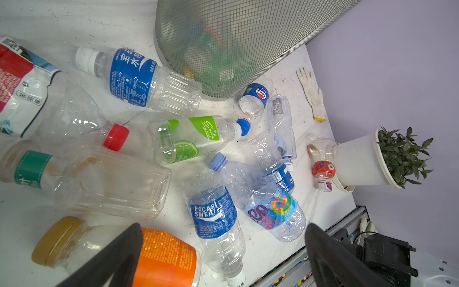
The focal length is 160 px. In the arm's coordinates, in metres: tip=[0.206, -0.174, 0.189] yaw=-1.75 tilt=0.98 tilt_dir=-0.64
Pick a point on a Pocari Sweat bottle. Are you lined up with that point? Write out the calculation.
Pocari Sweat bottle: pixel (142, 83)
Going straight down, the gripper lands at: (155, 221)
Gap right in the picture ≈ -0.051 m
Gap up in the picture ≈ 0.159 m
Picture right, in the arm's axes = (cos(yaw), sin(yaw)) = (cos(-1.75), sin(-1.75)) = (-0.178, -0.984)
Picture up, in the arm's axes = (-sin(yaw), cos(yaw)) = (0.984, -0.178)
Move = gap right × picture right + gap up × picture up = -0.051 × (-0.178, -0.984) + 0.159 × (0.984, -0.178) = (0.166, 0.022) m
New position = tip + move = (0.206, -0.174) + (0.166, 0.022) = (0.372, -0.152) m
Distance to move = √(0.166² + 0.022²) = 0.167 m
Lined up (within 0.02 m)? 0.167 ≥ 0.02, so no
